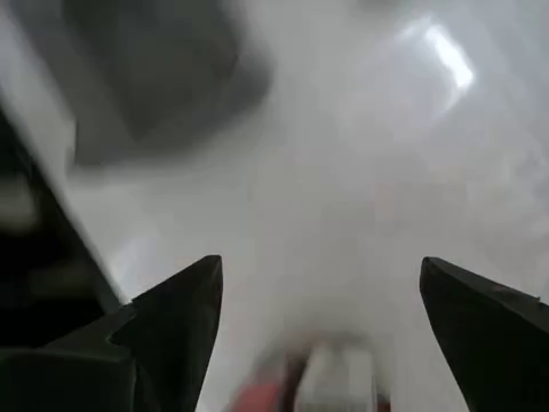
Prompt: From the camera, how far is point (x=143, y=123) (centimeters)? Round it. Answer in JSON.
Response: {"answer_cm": 29}

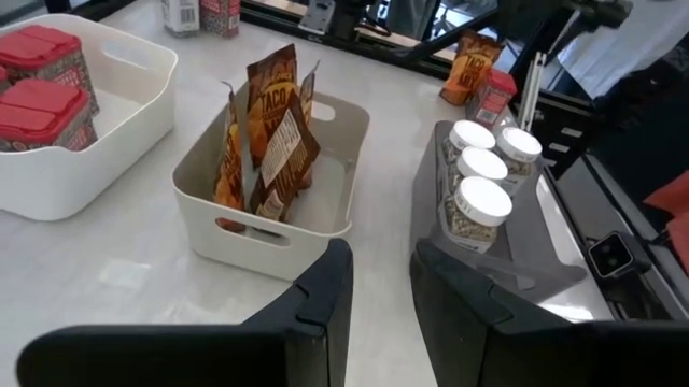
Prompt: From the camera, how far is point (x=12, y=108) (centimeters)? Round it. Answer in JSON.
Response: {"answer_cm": 25}

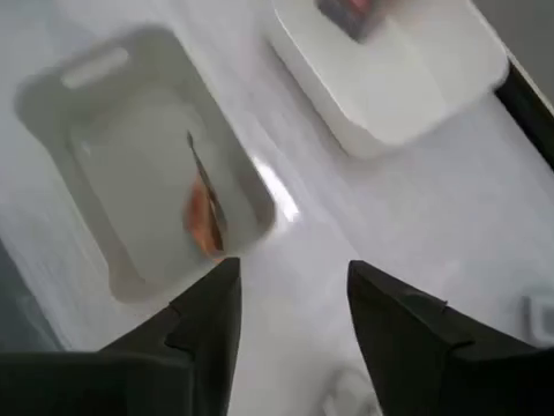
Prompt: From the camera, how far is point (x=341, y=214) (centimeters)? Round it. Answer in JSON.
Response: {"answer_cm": 37}

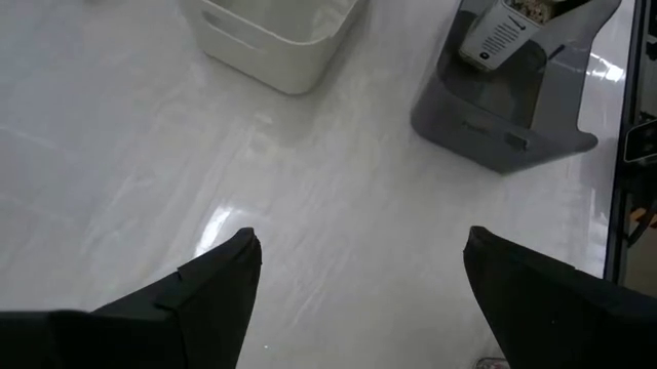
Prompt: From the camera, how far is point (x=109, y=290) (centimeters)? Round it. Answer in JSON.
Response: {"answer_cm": 25}

